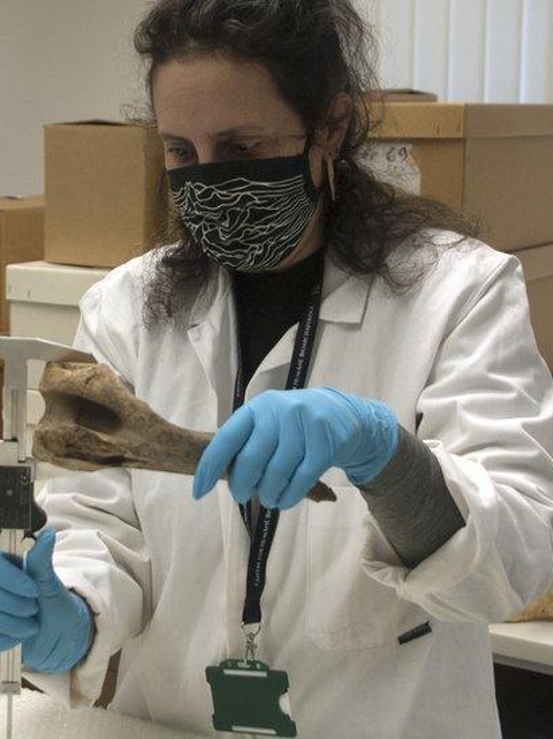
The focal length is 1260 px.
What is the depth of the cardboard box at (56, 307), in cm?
223.4
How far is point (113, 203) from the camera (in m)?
2.19
